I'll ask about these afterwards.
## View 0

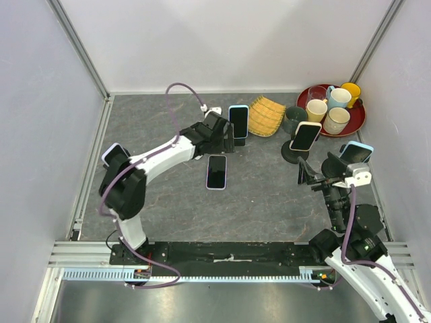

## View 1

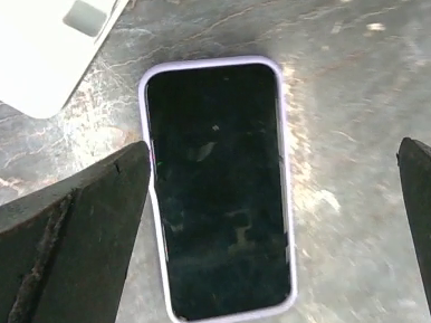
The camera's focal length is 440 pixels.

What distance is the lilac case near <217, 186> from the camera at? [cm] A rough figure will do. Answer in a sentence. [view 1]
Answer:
That's 24 centimeters.
